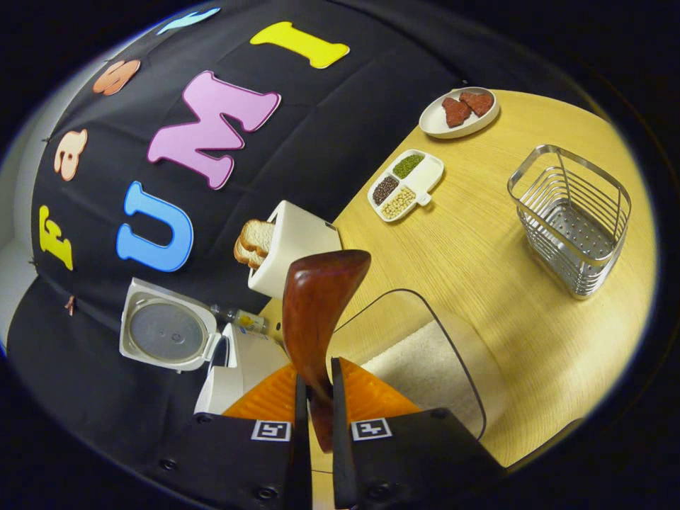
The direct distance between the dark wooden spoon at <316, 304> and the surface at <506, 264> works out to 22.5 cm.
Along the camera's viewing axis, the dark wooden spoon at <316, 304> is 8.7 cm out.
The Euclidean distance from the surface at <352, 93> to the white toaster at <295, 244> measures 52.5 cm.
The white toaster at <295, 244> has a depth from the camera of 38.1 cm.
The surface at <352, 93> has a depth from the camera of 49.0 cm.
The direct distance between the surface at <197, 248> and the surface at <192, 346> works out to 38.9 cm.
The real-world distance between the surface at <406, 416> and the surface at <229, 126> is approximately 70.8 cm.
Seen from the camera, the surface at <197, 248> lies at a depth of 66.6 cm.
